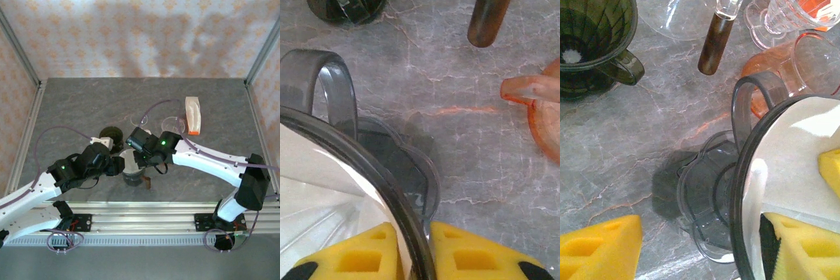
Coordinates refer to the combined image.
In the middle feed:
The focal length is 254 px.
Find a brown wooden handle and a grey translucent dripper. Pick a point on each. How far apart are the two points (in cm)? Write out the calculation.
Brown wooden handle: at (489, 14), depth ≈ 16.6 cm
Grey translucent dripper: at (304, 58), depth ≈ 8.5 cm
Difference across the image ≈ 10.2 cm
Depth difference = 16.6 − 8.5 = 8.1 cm
Straight-line distance = √(difference across the image² + depth difference²) = √(10.2² + 8.1²) = 13.0 cm
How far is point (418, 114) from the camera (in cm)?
23.6
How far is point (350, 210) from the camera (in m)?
0.10
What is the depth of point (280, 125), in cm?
6.9
